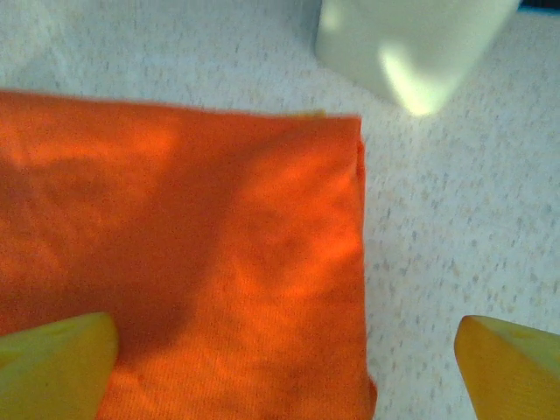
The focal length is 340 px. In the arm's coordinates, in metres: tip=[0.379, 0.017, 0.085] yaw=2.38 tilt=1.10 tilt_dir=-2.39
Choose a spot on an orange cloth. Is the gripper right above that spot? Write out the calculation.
Orange cloth: at (203, 227)
Going straight down, the gripper lands at: (277, 352)
Gap right in the picture ≈ -0.029 m
Gap up in the picture ≈ 0.042 m
Picture right, in the arm's axes = (cos(yaw), sin(yaw)) = (cos(2.38), sin(2.38)) = (-0.724, 0.690)
Picture up, in the arm's axes = (-sin(yaw), cos(yaw)) = (-0.690, -0.724)
Move = gap right × picture right + gap up × picture up = -0.029 × (-0.724, 0.690) + 0.042 × (-0.690, -0.724) = (-0.008, -0.050) m
Target = tip + move = (0.379, 0.017) + (-0.008, -0.050) = (0.371, -0.033) m
Distance to move = √((-0.008)² + (-0.050)²) = 0.051 m
Lined up (within 0.02 m)? 0.051 ≥ 0.02, so no
